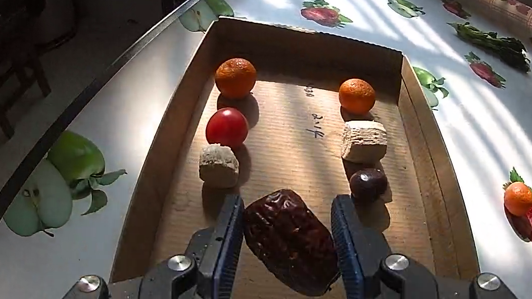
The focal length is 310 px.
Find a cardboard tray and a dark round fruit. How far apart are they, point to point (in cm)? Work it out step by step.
Cardboard tray: pixel (421, 146), depth ≈ 25.1 cm
Dark round fruit: pixel (368, 185), depth ≈ 20.5 cm
Offset in the image plane ≈ 6.4 cm
Depth offset = 25.1 − 20.5 = 4.6 cm
Straight-line distance = √(offset in the image plane² + depth offset²) = √(6.4² + 4.6²) = 7.9 cm
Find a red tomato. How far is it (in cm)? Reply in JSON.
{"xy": [227, 127], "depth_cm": 21.4}
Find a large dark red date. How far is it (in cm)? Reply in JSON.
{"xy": [290, 239], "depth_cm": 10.2}
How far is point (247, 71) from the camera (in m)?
0.255
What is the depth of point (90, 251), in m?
0.154
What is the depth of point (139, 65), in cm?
25.0
